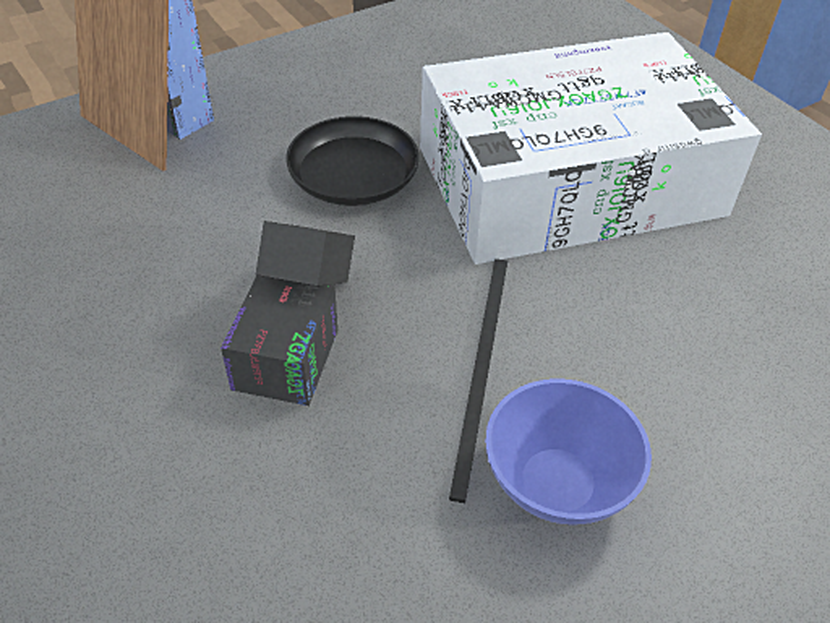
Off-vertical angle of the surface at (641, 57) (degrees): 90°
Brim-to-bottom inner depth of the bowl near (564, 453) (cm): 4.1 centimeters
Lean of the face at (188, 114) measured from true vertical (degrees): 0°
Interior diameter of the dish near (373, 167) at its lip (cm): 11.2 centimeters
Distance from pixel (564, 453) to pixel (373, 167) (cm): 32.6 centimeters
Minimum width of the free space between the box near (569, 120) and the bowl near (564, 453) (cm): 15.4 centimeters
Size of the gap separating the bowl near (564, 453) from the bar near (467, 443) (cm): 2.2 centimeters
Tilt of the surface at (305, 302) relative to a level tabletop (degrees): 0°
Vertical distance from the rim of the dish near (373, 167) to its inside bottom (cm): 1.5 centimeters
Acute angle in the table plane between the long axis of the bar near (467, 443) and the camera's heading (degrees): 10°
